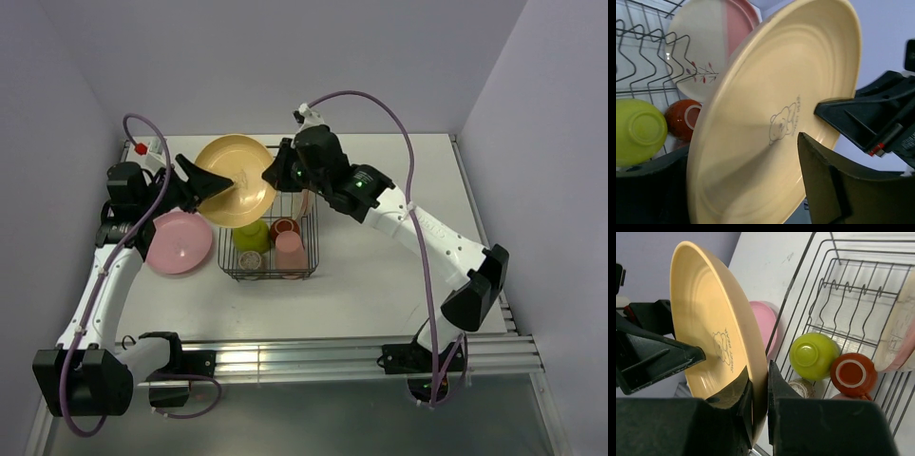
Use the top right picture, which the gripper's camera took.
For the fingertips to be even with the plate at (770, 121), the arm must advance 7 mm.
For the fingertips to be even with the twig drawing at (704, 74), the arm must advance 220 mm.
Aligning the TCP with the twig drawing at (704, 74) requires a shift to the left.
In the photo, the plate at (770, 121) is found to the right of the gripper.
